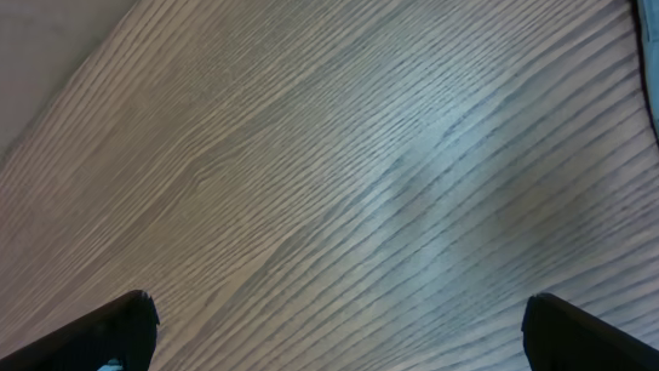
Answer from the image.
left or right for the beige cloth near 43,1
left

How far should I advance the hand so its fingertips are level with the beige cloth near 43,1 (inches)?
10.2 inches

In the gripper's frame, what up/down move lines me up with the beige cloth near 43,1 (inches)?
up: 2.5 inches

